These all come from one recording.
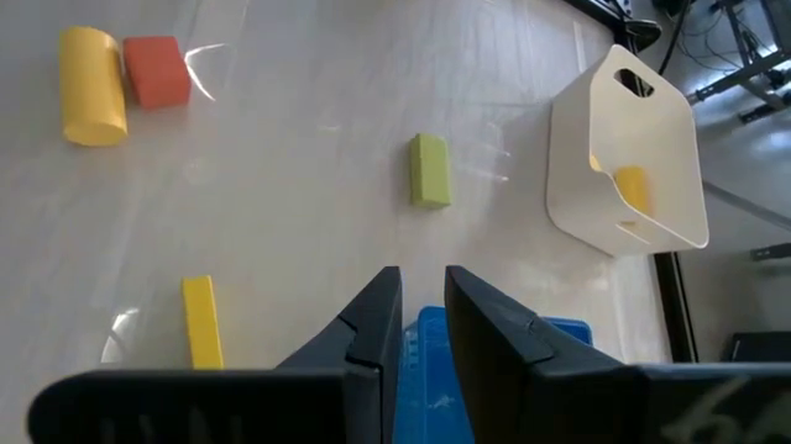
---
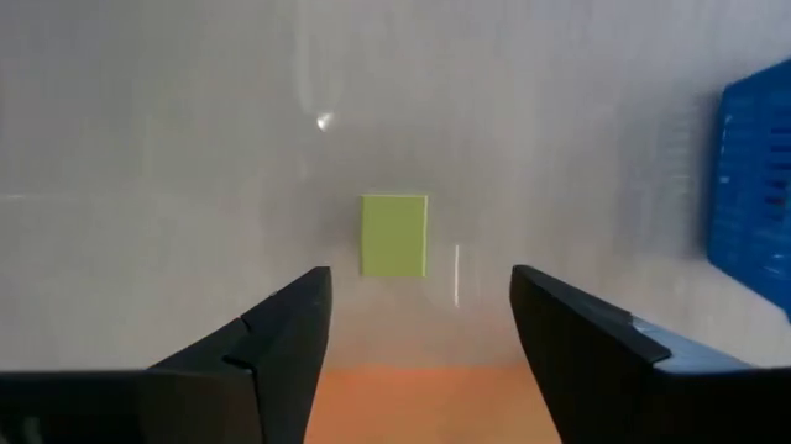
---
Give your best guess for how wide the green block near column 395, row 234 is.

1.2 in

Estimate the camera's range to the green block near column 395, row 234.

7.2 in

